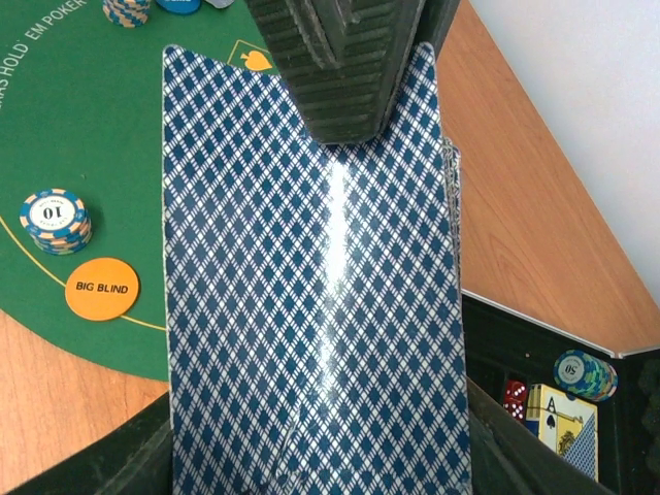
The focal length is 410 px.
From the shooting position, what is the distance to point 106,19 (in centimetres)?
39.9

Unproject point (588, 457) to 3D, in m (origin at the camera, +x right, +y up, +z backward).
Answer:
(0.225, -0.184, -0.347)

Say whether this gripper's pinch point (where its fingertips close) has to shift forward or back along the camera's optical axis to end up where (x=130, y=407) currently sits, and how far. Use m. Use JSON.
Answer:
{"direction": "forward", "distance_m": 0.184}

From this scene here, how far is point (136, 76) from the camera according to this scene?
0.384 meters

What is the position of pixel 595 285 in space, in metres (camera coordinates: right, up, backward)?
(0.317, -0.047, -0.476)

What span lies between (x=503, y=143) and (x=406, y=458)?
529mm

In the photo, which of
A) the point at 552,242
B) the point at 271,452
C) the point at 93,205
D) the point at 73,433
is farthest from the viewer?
the point at 552,242

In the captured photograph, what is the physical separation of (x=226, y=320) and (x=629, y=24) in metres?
0.610

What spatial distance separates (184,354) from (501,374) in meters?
0.361

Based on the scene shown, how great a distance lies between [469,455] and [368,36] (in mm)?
75

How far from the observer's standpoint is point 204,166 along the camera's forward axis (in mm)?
78

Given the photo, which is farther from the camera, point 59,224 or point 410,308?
point 59,224

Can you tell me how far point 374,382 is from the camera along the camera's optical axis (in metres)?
0.074

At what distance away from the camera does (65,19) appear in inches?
15.11

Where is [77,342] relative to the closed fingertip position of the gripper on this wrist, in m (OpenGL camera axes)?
(-0.180, -0.036, -0.187)

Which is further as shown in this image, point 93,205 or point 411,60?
point 93,205

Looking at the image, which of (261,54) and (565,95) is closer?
(261,54)

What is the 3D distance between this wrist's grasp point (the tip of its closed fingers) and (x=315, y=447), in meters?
0.024

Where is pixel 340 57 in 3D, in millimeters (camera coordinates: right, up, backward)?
(2, 35, -75)

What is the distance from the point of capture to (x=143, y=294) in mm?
309

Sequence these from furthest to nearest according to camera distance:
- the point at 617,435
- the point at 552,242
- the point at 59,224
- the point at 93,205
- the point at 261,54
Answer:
1. the point at 552,242
2. the point at 261,54
3. the point at 617,435
4. the point at 93,205
5. the point at 59,224

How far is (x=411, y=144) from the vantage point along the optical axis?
8.5cm

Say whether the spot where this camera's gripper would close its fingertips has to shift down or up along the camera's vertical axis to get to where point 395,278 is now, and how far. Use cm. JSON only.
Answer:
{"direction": "up", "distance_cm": 2.6}

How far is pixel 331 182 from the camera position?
84mm

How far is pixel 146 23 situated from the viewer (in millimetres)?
412

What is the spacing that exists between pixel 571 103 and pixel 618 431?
0.416 meters

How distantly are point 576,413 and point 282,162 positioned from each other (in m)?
0.397
